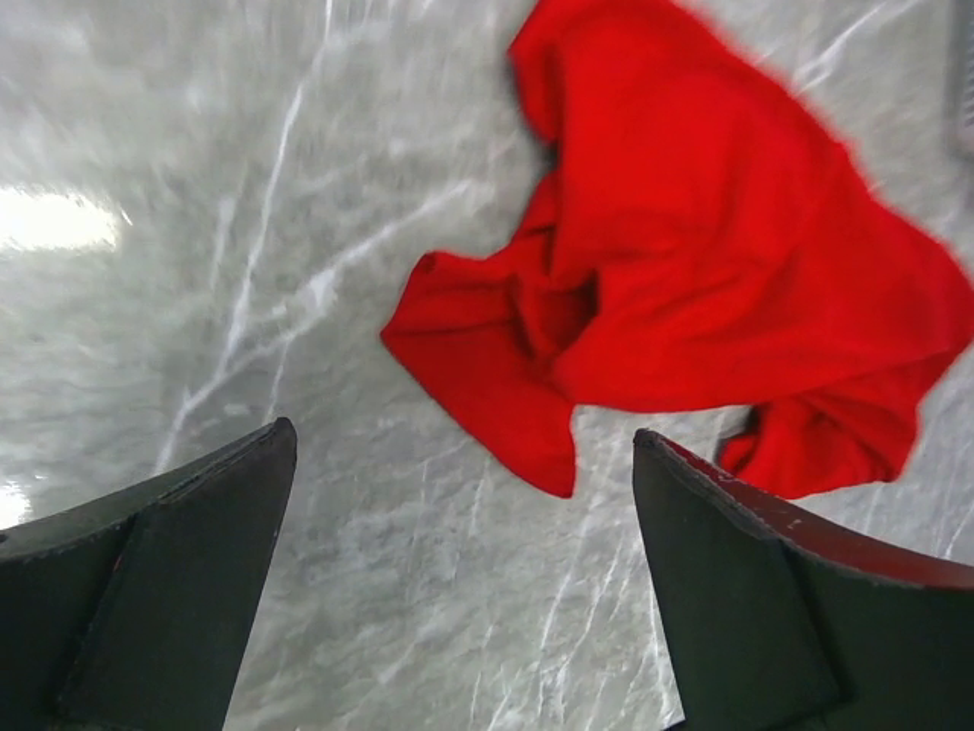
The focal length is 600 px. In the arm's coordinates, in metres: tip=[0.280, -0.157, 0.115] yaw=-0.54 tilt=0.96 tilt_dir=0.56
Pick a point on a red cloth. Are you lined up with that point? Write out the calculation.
Red cloth: at (705, 258)
Going straight down, the gripper lands at: (327, 399)
Error right in the picture ≈ 0.196 m
Error up in the picture ≈ 0.068 m
Picture right, in the arm's axes = (cos(yaw), sin(yaw)) = (cos(-0.54), sin(-0.54)) = (0.858, -0.514)
Picture up, in the arm's axes = (-sin(yaw), cos(yaw)) = (0.514, 0.858)
Move = error right * picture right + error up * picture up = 0.196 * (0.858, -0.514) + 0.068 * (0.514, 0.858) = (0.203, -0.042) m
New position = tip + move = (0.280, -0.157) + (0.203, -0.042) = (0.483, -0.199) m
Length of the move = sqrt(0.203^2 + (-0.042)^2) = 0.207 m
Lined up (within 0.02 m)? 0.207 >= 0.02, so no
